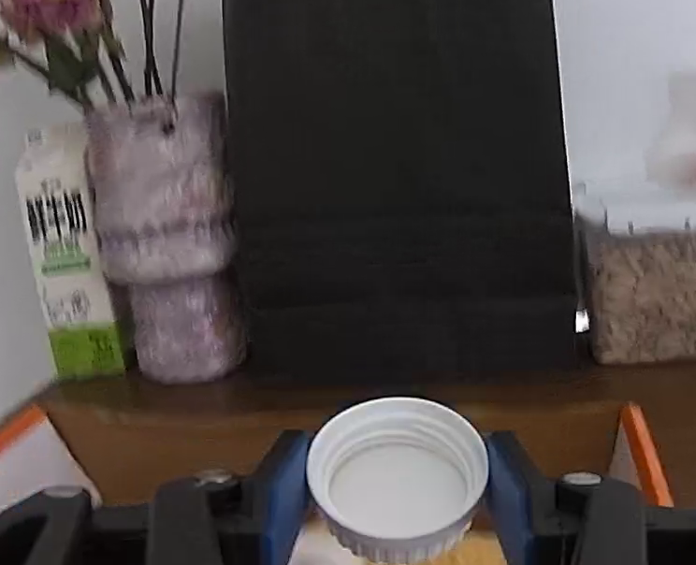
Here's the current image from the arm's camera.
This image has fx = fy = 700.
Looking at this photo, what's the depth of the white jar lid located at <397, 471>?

Looks like 0.133 m.

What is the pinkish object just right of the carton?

It is a textured vase holding flowers.

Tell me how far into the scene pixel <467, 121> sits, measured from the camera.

I'd estimate 0.478 m.

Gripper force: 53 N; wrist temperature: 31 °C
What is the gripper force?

The gripper force is 53 N.

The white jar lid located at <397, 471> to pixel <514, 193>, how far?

Straight line: 0.376 m.

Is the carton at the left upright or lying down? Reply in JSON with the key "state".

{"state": "upright"}

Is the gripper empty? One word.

No

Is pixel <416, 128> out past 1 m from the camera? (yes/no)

no

